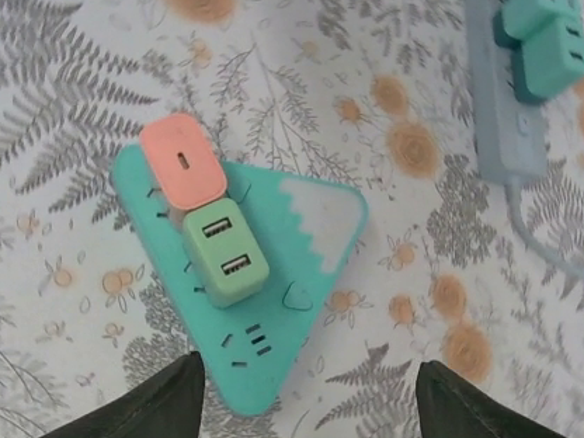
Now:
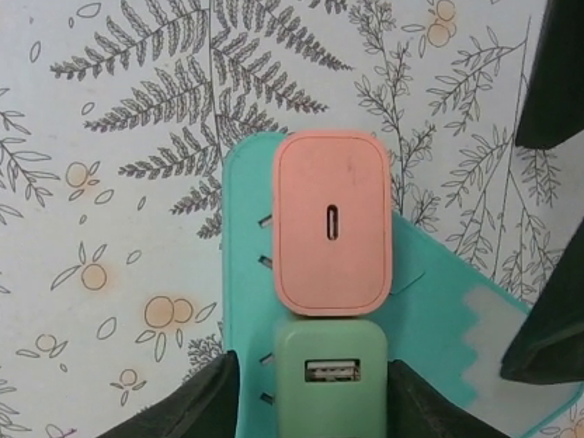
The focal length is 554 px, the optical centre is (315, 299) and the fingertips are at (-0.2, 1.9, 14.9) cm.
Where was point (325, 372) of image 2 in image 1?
[214, 230]
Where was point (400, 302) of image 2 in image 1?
[246, 204]
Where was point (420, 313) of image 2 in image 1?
[259, 205]
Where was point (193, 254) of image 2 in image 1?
[117, 241]
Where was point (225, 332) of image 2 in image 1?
[158, 276]
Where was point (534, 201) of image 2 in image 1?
[305, 132]
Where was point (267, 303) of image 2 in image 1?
[174, 237]
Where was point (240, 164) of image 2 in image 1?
[122, 168]
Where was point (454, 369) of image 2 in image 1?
[292, 228]
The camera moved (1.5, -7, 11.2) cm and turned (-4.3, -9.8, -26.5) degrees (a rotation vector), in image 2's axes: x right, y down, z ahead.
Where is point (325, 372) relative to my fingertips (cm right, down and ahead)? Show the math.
Match in image 1: (214, 230)
Lens distortion: small
Corrected for the turn = (214, 230) rotated by (4.3, 9.8, 26.5) degrees = (357, 173)
Parallax in y = 173 - 372 = -199 px
Pixels from centre = 173 - 299 = -126 px
Depth = (focal length · move down - pixels from centre · move ahead) / parallax = (554 · (-7) - (-126) · 11.2) / (-199) = (-3878 - (-1411.2)) / (-199) = -2466.8 / (-199) = 12.4 cm
Right of the camera = (x - centre x) · depth / focal length = (325 - 315) · 12.4 / 554 = 0.2 cm
Down from the camera = (y - centre y) · depth / focal length = (372 - 299) · 12.4 / 554 = 1.6 cm
From the fingertips = (right, down, depth) - fingertips = (0.2, 1.6, 12.4) - (-0.2, 1.9, 14.9) = (0.4, -0.3, -2.5) cm
Would the fingertips close on that exact spot? no
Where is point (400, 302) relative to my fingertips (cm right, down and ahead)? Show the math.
Match in image 1: (246, 204)
Lens distortion: small
Corrected for the turn = (246, 204) rotated by (4.3, 9.8, 26.5) degrees = (398, 162)
Parallax in y = 162 - 302 = -140 px
Pixels from centre = 162 - 299 = -137 px
Depth = (focal length · move down - pixels from centre · move ahead) / parallax = (554 · (-7) - (-137) · 11.2) / (-140) = (-3878 - (-1534.4)) / (-140) = -2343.6 / (-140) = 16.7 cm
Right of the camera = (x - centre x) · depth / focal length = (400 - 315) · 16.7 / 554 = 2.6 cm
Down from the camera = (y - centre y) · depth / focal length = (302 - 299) · 16.7 / 554 = 0.1 cm
From the fingertips = (right, down, depth) - fingertips = (2.6, 0.1, 16.7) - (-0.2, 1.9, 14.9) = (2.8, -1.8, 1.8) cm
Would the fingertips close on that exact spot? no
